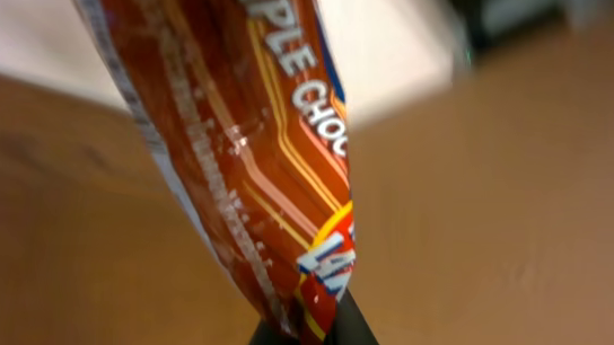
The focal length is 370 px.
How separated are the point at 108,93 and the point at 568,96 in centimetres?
61.6

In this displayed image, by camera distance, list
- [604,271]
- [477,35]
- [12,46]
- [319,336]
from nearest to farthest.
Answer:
[319,336] < [12,46] < [604,271] < [477,35]

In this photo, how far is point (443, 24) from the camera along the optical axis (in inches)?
19.26

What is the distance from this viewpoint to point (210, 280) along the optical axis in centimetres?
51.6

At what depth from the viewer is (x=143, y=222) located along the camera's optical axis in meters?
0.46

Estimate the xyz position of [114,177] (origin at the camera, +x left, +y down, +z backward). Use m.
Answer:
(0.238, 0.006, -0.450)

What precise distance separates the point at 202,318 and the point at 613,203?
21.49 inches

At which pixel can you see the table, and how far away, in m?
(534,222), 0.498 m

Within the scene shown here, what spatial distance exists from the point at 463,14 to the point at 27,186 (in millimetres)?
553

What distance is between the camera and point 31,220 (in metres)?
0.36

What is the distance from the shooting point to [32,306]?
13.42 inches

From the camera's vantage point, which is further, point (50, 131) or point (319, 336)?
point (50, 131)

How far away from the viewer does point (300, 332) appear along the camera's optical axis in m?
0.07

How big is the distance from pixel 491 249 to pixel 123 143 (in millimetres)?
526

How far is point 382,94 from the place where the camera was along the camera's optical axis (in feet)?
1.95

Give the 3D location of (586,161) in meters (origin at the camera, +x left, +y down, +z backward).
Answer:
(-0.365, -0.014, -0.476)

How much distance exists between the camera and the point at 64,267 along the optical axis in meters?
0.37
